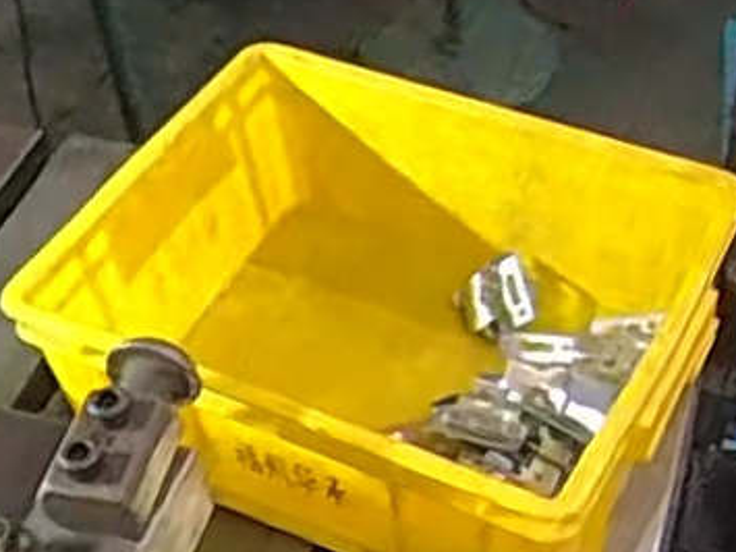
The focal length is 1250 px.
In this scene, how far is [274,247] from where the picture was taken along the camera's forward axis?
3.081 ft

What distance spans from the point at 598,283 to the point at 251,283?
0.239m

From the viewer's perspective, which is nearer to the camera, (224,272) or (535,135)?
(535,135)

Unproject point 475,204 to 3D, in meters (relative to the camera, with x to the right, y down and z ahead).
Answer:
(0.071, -0.046, 0.822)

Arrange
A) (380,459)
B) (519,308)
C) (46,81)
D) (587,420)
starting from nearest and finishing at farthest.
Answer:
1. (380,459)
2. (587,420)
3. (519,308)
4. (46,81)

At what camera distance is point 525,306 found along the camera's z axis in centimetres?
80.6

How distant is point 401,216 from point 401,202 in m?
0.011

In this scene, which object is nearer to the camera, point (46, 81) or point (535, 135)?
point (535, 135)

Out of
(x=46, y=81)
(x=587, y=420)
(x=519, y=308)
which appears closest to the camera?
(x=587, y=420)

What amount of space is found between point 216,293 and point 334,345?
106mm

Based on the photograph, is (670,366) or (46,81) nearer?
(670,366)

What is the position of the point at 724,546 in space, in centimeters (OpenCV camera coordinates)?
(46.9, 35.5, 159.1)

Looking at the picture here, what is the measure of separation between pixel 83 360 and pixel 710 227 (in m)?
0.357

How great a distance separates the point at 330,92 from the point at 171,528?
33.6 centimetres

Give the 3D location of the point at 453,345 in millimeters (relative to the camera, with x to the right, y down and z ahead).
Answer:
(54, 44, 798)

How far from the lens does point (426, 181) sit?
0.831 meters

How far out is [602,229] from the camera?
778 millimetres

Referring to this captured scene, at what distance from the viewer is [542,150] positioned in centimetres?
76.9

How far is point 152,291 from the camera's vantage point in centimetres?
80.0

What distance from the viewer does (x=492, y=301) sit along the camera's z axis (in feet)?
2.659

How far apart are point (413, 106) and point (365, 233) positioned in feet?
0.411

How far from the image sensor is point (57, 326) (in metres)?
0.684

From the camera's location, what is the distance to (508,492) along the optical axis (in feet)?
1.877
